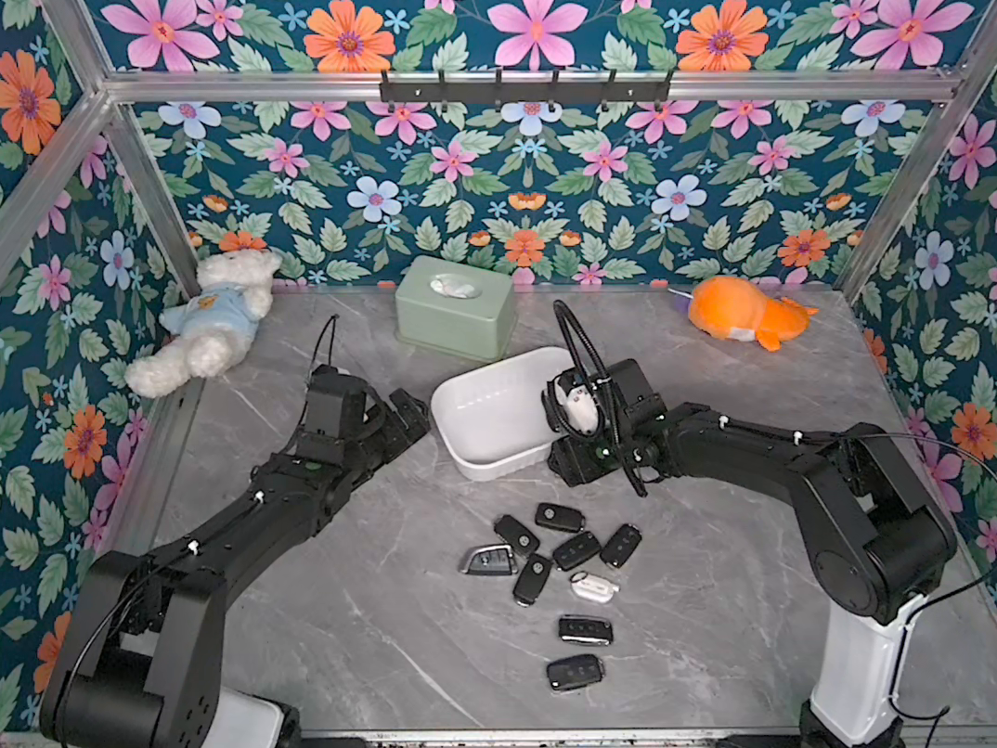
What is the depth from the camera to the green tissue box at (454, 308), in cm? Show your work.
Physical size: about 19.6 cm
Opposite edges: (395, 298), (514, 317)
Size in pixels = sqrt((514 - 395)^2 + (317 - 298)^2) = 121 px
Focal length: about 680 px
Distance = focal length * physical size / size in pixels = 680 * 19.6 / 121 = 110.1 cm
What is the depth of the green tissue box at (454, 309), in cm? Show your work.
Physical size: about 14.7 cm
Opposite edges: (446, 353), (461, 265)
Size in pixels = sqrt((461 - 446)^2 + (353 - 265)^2) = 89 px
Distance = focal length * physical size / size in pixels = 680 * 14.7 / 89 = 112.3 cm
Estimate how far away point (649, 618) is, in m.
0.862
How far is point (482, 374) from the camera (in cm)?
103.6
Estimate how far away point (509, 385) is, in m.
1.071
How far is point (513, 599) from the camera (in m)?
0.876
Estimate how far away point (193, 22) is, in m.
0.890
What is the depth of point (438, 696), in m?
0.810
